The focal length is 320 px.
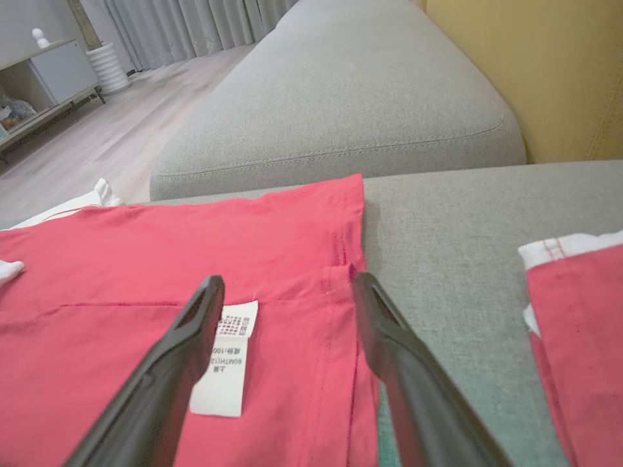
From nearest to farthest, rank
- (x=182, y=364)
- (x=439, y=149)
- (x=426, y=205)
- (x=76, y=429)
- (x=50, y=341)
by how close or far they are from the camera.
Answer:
(x=182, y=364) < (x=76, y=429) < (x=50, y=341) < (x=426, y=205) < (x=439, y=149)

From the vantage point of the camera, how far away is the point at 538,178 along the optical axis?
0.854 feet

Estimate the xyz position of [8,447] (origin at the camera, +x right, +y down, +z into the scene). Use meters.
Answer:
(-0.147, 0.104, 0.130)

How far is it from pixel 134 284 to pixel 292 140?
0.30 m

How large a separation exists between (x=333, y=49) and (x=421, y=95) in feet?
1.09

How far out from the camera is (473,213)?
22.5cm

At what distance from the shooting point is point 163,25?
3.24m

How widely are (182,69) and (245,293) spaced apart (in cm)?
347.9

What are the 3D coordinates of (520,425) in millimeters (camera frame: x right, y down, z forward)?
(79, 73, 120)

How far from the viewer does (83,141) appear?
6.280 ft

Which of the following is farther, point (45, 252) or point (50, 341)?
point (45, 252)

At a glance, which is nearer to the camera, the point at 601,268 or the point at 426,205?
the point at 601,268

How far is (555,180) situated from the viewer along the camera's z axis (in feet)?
0.83

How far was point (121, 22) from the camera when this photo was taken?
3223 millimetres

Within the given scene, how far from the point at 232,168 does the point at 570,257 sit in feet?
1.30

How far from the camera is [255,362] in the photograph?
0.493 feet

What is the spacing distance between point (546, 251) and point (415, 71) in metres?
0.46

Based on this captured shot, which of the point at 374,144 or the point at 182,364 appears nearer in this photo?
the point at 182,364

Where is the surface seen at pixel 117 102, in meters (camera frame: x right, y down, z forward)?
(-1.612, -1.094, 2.591)

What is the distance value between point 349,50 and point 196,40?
332.9 cm

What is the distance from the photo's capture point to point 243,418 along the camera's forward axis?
129 millimetres

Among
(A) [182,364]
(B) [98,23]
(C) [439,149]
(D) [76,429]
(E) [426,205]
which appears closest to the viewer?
(A) [182,364]

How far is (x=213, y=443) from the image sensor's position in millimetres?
123
